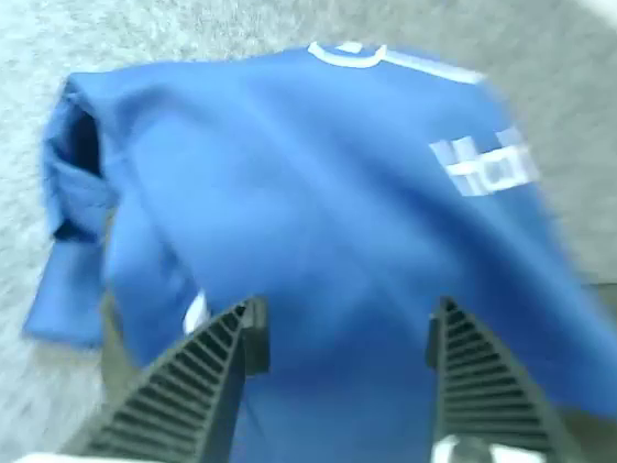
The surface at [290, 227] appears at a camera distance of 158 mm.
The 3D distance between the blue shirt @ [311, 204] and the surface at [290, 227] comes to 10 mm.
From the surface at [166, 366] to the surface at [290, 166] it is 81 mm.
The camera sees the blue shirt @ [311, 204] at a depth of 159 mm.
The estimated depth of the surface at [175, 381] from the camera is 96 mm.
